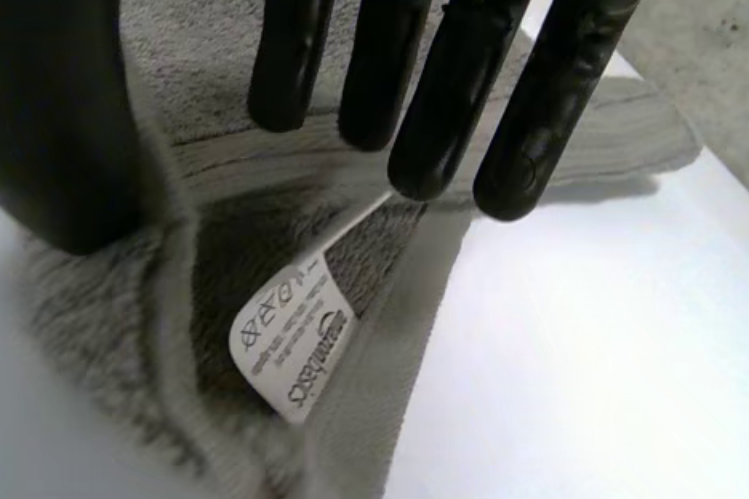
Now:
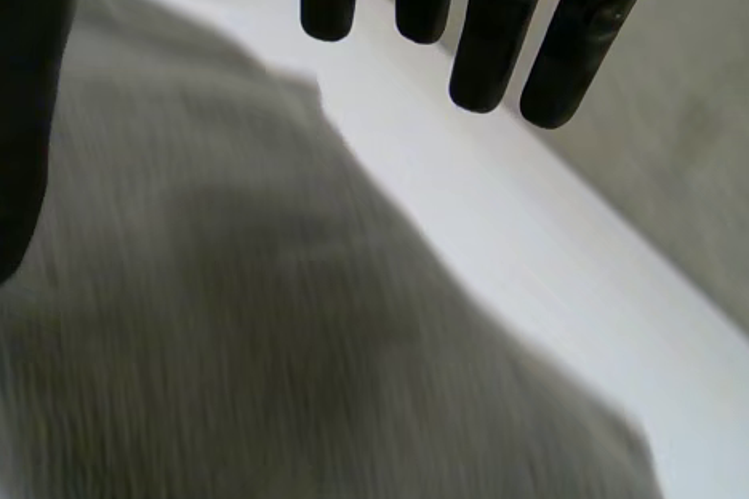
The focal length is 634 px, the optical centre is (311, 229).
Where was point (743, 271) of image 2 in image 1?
[642, 9]
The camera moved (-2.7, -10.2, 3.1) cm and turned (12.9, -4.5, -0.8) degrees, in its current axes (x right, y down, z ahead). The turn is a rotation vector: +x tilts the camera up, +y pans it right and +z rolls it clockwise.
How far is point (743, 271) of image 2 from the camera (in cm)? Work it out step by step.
Same point in image 1: (642, 9)
Lens distortion: small
Without the rotation = (642, 9) rotated by (-12.9, 4.5, 0.8) degrees = (691, 158)
Shift in y = 158 - 271 = -113 px
Pixels from centre = 158 - 229 = -71 px
Depth = (focal length * move down - pixels from centre * move ahead) / shift = (634 * (-10.2) - (-71) * 3.1) / (-113) = (-6466.8 - (-220.1)) / (-113) = -6246.7 / (-113) = 55.3 cm
